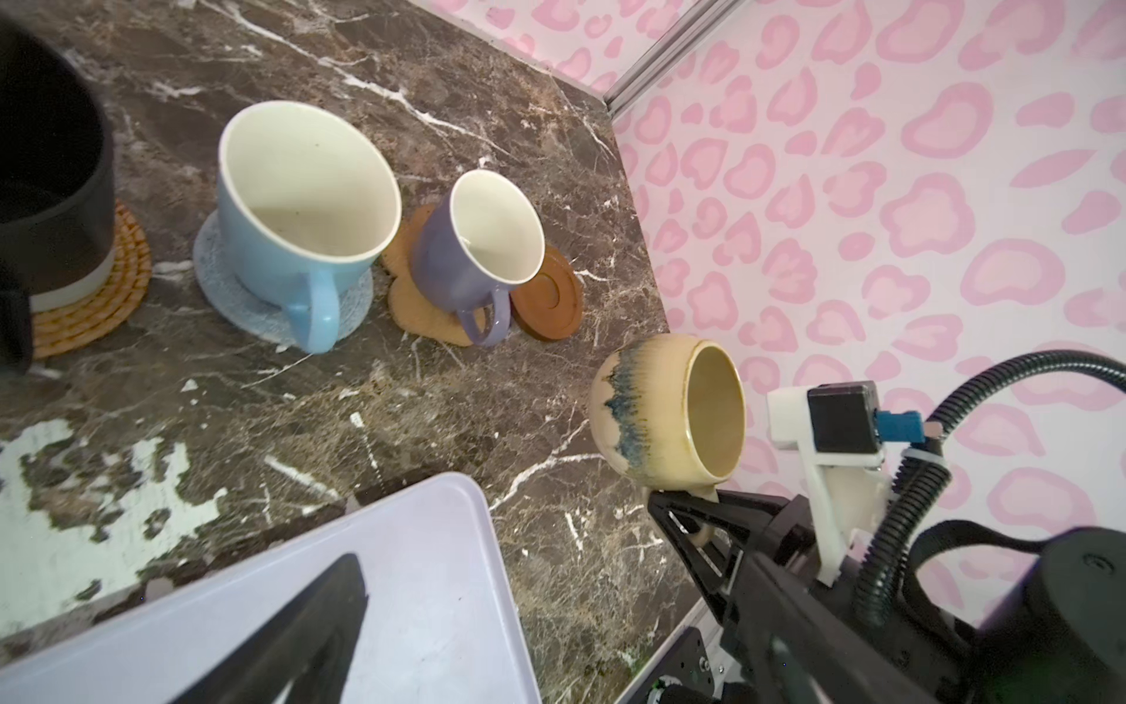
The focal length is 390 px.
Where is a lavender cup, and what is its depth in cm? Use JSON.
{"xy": [467, 260], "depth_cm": 28.1}
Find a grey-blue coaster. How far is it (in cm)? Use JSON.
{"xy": [244, 309], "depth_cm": 25.6}
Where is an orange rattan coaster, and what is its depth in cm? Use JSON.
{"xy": [99, 318], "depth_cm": 21.3}
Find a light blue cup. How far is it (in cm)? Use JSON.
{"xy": [330, 209], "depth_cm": 26.8}
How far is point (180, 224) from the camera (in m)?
0.251
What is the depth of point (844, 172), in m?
0.507
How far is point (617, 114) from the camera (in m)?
0.712
